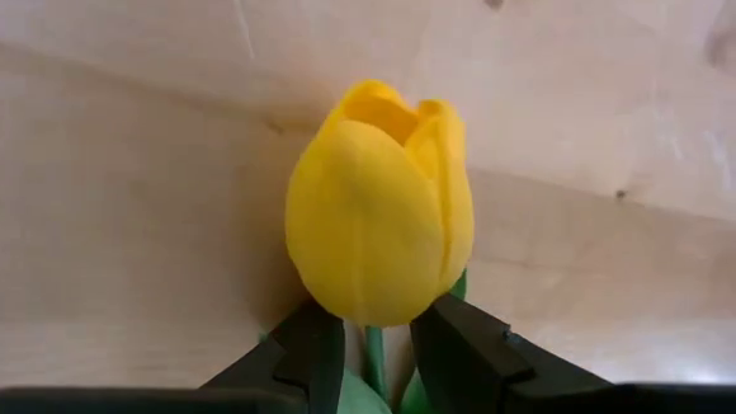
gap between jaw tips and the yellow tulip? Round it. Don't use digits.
Four centimetres
